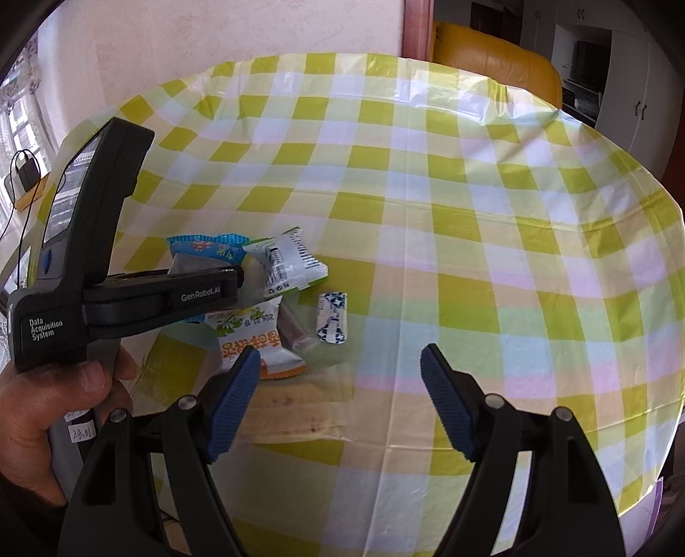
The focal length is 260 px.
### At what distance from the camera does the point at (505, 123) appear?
0.343 m.

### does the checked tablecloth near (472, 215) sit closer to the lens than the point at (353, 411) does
No.

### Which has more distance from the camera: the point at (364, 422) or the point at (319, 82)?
The point at (319, 82).

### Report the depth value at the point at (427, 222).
0.274 m.

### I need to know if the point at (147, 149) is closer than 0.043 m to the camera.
No.

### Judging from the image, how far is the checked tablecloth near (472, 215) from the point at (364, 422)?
0.256 m.

